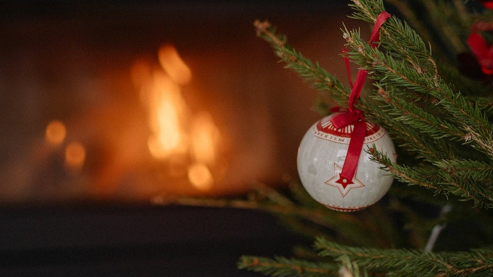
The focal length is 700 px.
- I need the length of the hanging red ribbon at (352, 111).
- 127 millimetres
- Which is the more distant of the white bauble ornament at (330, 162) and the fireplace?
- the fireplace
- From this vantage point, how far off is the hanging red ribbon at (352, 111)?
- 508 millimetres
- For a two-finger grasp, how wide is the white bauble ornament at (330, 162)?
- 71 millimetres
